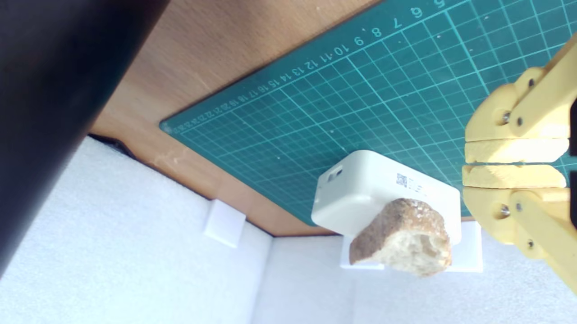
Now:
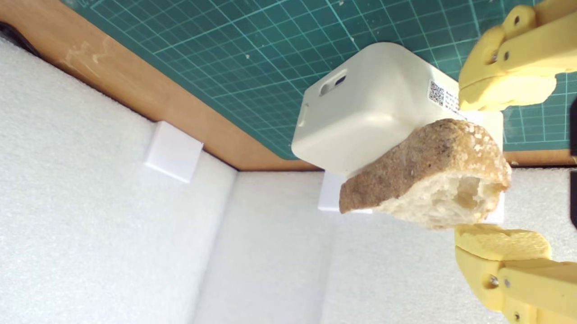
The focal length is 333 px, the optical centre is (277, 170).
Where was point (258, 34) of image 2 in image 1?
[284, 146]
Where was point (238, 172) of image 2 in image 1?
[273, 237]
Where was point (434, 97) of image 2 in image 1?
[400, 182]
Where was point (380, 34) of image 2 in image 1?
[359, 146]
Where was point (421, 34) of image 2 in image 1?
[384, 146]
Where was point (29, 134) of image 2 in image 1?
[128, 214]
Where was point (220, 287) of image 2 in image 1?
out of view
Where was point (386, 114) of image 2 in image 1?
[366, 195]
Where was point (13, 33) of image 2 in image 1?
[121, 145]
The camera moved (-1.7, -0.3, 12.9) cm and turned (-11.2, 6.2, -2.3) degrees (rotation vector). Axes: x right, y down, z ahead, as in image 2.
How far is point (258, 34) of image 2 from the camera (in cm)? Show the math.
In image 1: (284, 146)
Lens distortion: small
Without the rotation = (284, 146) rotated by (11.2, -6.2, 2.3) degrees = (250, 78)
Shift in y = 78 - 34 = 44 px
Pixels from centre = 78 - 170 = -92 px
Depth = (focal length * move down - pixels from centre * move ahead) / shift = (333 * (-0.3) - (-92) * 12.9) / 44 = (-99.9 - (-1186.8)) / 44 = 1086.9 / 44 = 24.7 cm
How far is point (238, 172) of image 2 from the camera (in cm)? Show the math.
In image 1: (273, 237)
Lens distortion: small
Without the rotation = (273, 237) rotated by (11.2, -6.2, 2.3) degrees = (236, 170)
Shift in x = 236 - 238 = -2 px, too small to triangulate
Depth ~ 59.0 cm
